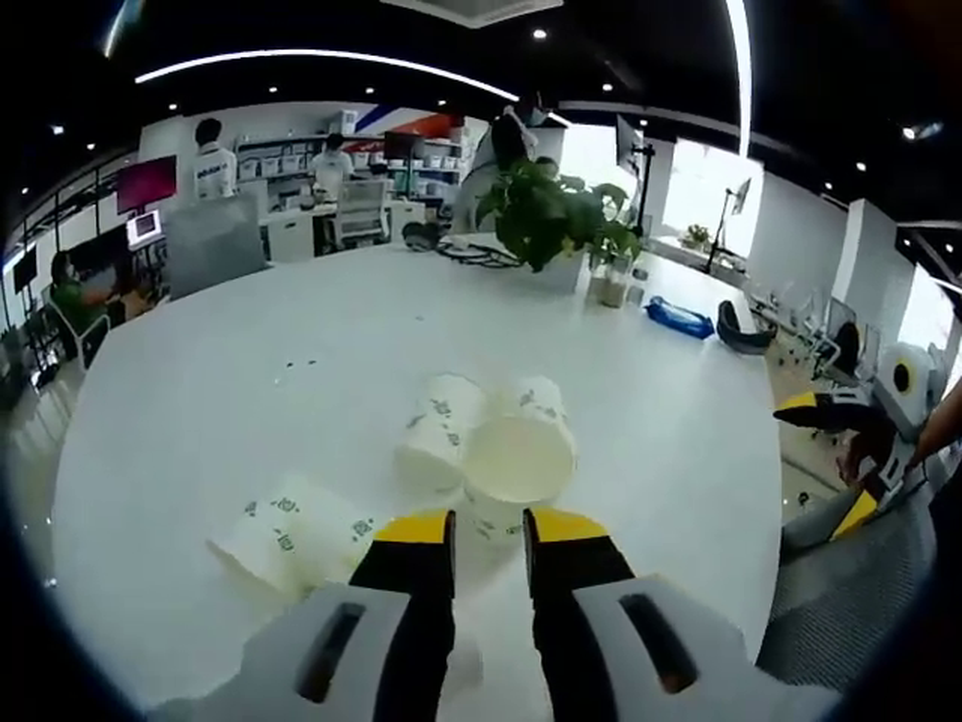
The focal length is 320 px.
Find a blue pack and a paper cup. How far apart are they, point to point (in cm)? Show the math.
Blue pack: at (666, 315), depth ≈ 63.4 cm
Paper cup: at (429, 458), depth ≈ 22.4 cm
Gap across the image ≈ 47.9 cm
Depth gap = 63.4 - 22.4 = 41.0 cm
Distance = √(gap across the image² + depth gap²) = √(47.9² + 41.0²) = 63.1 cm
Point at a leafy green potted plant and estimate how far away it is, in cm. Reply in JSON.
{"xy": [546, 218], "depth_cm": 58.0}
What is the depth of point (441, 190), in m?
5.12
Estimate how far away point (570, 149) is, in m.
4.84
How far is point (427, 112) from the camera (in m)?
4.58
